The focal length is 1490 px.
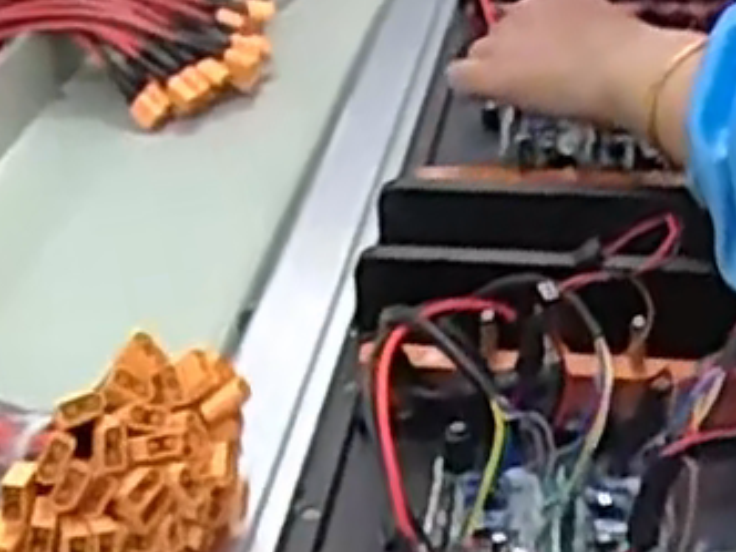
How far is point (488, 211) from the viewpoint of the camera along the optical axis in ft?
2.239

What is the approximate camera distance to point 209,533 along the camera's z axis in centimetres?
53.6

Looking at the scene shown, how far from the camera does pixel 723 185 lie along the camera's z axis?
598 millimetres

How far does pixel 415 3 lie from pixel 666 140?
1.360ft

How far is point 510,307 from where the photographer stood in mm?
616

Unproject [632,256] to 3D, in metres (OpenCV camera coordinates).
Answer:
(0.107, -0.008, 0.606)

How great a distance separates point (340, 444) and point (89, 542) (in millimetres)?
144

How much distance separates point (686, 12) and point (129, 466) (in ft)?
1.751

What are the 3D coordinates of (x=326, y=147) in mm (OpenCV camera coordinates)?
(-24, -75, 868)

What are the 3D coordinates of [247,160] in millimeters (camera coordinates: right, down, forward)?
(-73, -69, 893)

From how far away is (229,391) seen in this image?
1.755ft

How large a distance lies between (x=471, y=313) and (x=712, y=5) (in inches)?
15.47

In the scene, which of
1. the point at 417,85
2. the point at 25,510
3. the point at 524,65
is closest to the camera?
the point at 25,510

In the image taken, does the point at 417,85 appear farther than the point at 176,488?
Yes

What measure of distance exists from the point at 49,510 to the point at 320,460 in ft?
0.464

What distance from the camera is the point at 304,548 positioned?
0.548 m

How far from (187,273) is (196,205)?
4.5cm

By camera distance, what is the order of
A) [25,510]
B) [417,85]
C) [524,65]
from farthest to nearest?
1. [417,85]
2. [524,65]
3. [25,510]

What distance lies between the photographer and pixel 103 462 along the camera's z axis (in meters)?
0.498

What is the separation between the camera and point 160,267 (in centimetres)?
88.4

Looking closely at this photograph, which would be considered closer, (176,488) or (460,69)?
(176,488)

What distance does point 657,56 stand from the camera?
2.297 feet
